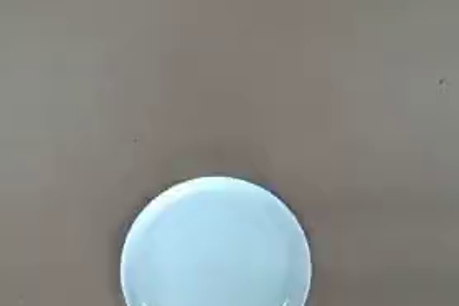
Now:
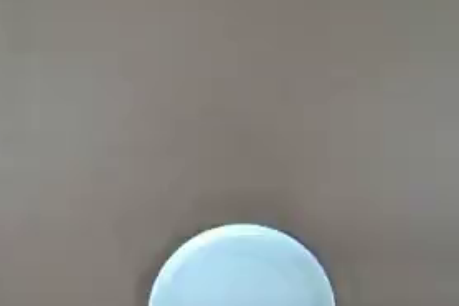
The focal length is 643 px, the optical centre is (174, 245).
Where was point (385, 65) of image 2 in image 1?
[349, 2]
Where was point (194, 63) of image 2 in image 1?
[150, 14]
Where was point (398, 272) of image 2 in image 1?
[373, 216]
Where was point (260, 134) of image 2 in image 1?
[223, 83]
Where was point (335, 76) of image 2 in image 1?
[298, 18]
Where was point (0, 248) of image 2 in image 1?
out of view
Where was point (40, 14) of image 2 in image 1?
out of view
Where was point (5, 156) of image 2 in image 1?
out of view
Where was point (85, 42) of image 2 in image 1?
out of view
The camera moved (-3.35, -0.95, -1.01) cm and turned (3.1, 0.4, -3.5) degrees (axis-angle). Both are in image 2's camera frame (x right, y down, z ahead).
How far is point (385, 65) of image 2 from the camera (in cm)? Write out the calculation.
Match in image 1: (349, 2)
Lens distortion: small
Corrected for the turn = (349, 2) rotated by (-3.1, -0.4, 3.5) degrees = (354, 52)
Shift in x = 354 - 385 = -31 px
Pixels from centre = 354 - 174 = 180 px
Depth = (focal length * move right - pixels from centre * move ahead) / shift = (643 * (-3.35) - 180 * (-1.01)) / (-31) = (-2154.05 - (-181.8)) / (-31) = -1972.25 / (-31) = 63.6 cm
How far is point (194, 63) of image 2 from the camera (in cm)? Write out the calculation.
Match in image 1: (150, 14)
Lens distortion: small
Corrected for the turn = (150, 14) rotated by (-3.1, -0.4, 3.5) degrees = (159, 51)
Shift in x = 159 - 194 = -35 px
Pixels from centre = 159 - 174 = -15 px
Depth = (focal length * move right - pixels from centre * move ahead) / shift = (643 * (-3.35) - (-15) * (-1.01)) / (-35) = (-2154.05 - 15.15) / (-35) = -2169.2 / (-35) = 62.0 cm
